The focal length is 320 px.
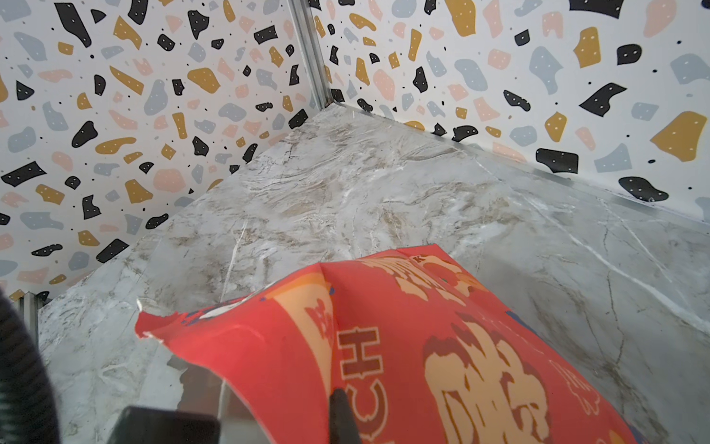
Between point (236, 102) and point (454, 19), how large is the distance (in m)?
0.449

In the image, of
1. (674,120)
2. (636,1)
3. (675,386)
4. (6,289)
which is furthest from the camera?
(6,289)

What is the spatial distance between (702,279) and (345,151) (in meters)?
0.495

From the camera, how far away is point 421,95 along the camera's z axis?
611mm

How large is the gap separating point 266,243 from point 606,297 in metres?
0.433

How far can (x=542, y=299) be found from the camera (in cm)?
36.9

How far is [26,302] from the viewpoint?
0.526 metres

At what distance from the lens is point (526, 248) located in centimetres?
41.4

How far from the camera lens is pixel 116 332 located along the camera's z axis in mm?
446

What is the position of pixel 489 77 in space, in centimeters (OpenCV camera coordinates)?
(19.8, -20.3, 50.3)

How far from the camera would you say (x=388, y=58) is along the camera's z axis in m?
0.615

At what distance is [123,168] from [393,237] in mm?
528

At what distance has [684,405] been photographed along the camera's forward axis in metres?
0.290

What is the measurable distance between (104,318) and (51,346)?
8.5 cm

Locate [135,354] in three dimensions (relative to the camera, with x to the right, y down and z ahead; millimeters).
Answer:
(-306, 172, 416)

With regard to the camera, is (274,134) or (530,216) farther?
(274,134)

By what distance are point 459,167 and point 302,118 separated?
442 mm

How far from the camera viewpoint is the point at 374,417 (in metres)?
0.099

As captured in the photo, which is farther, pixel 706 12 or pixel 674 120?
pixel 674 120

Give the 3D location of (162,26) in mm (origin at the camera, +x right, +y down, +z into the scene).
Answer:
(-343, -325, 540)

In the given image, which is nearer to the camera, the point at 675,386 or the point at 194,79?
the point at 675,386

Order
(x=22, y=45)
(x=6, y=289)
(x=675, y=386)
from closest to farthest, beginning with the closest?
1. (x=675, y=386)
2. (x=22, y=45)
3. (x=6, y=289)

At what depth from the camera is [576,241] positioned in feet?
1.340
